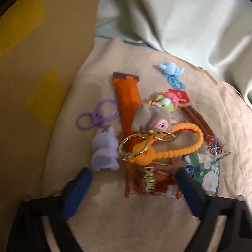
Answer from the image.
What distance separates the surface at (179,34) from the camera? (Unit: m) No need to be exact. The surface at (179,34) sits about 0.18m away.
Verify: the surface at (224,73) has smaller depth from the camera than the surface at (172,84). no
What's the camera's distance to the surface at (146,134)? (Unit: m) No need to be exact. Roughly 0.11m.
What's the camera's distance to the surface at (119,188)? (Unit: m) No need to be exact. The camera is 0.12m from the surface at (119,188).
Give the depth of the surface at (96,175) relative to the camera. (Unit: m) No need to be exact. Estimated at 0.12m.
distance camera the surface at (77,124)
(Unit: m) No need to be exact. Estimated at 0.14m.
Could you work out the distance between the surface at (179,34) and the surface at (224,73)? (Unit: m) No need to be exact. Estimated: 0.18m.
I need the actual distance from the surface at (96,175) to the surface at (172,84), not the on-screen one. (Unit: m) No need to be exact. roughly 0.18m
